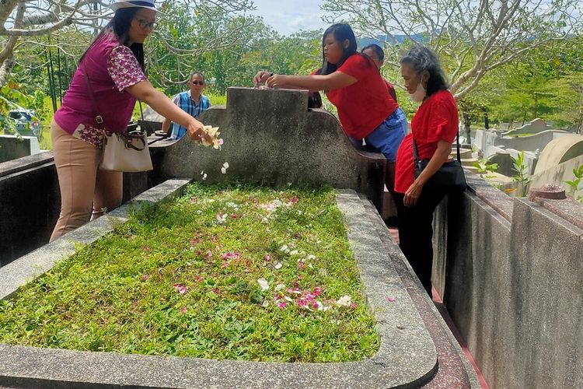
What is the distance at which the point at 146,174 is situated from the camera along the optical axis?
16.8ft

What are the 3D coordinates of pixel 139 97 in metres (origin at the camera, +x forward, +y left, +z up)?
(3.11, 0.90, 0.57)

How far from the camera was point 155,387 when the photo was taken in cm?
157

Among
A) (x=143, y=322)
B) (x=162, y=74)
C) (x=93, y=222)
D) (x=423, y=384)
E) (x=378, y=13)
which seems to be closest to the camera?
(x=423, y=384)

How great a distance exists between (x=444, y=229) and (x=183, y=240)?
2.18m

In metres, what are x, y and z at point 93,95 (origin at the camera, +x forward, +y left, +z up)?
(3.25, 1.23, 0.61)

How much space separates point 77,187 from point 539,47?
29.6 ft

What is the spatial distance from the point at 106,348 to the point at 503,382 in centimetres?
205

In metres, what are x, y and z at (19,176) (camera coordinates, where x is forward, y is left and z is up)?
(4.00, 2.08, 0.14)

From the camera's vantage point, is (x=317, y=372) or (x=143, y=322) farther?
(x=143, y=322)

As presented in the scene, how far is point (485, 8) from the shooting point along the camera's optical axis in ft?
28.0

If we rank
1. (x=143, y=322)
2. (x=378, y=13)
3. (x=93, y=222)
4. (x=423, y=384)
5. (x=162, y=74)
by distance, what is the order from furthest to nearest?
(x=378, y=13) > (x=162, y=74) > (x=93, y=222) > (x=143, y=322) > (x=423, y=384)

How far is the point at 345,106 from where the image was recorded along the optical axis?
15.4ft

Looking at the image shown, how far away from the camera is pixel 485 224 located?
3.26 m

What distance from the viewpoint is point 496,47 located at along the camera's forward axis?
9.44 meters

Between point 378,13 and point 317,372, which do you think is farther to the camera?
point 378,13

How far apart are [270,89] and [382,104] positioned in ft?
3.42

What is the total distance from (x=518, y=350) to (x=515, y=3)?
7.20 metres

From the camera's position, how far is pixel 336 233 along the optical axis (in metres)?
3.40

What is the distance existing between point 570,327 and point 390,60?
9.69 meters

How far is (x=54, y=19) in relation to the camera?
4.86 m

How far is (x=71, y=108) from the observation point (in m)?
3.31

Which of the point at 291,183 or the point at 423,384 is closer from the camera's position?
the point at 423,384
